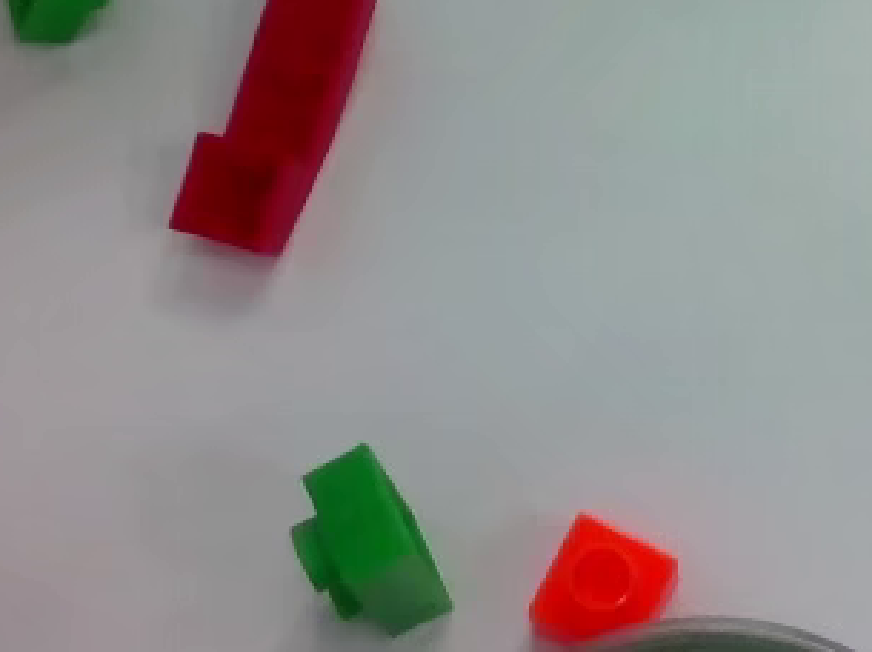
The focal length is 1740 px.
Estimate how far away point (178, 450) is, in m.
0.253
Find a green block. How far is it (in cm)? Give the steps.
Position in the image: (364, 553)
Edges: (307, 577), (415, 523)
Apparent size = √((415 − 307)² + (577 − 523)²) = 121 px
Actual size ≈ 1.6 cm
Distance from the camera = focal length × actual size / apparent size = 1740 × 1.6 / 121 = 23.0 cm
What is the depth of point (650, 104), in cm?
27.9
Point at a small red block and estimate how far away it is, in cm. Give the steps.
Position in the image: (607, 581)
Edges: (580, 640), (631, 537)
Apparent size = √((631 − 580)² + (640 − 537)²) = 115 px
Actual size ≈ 1.4 cm
Distance from the camera = focal length × actual size / apparent size = 1740 × 1.4 / 115 = 21.2 cm
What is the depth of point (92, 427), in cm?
25.5
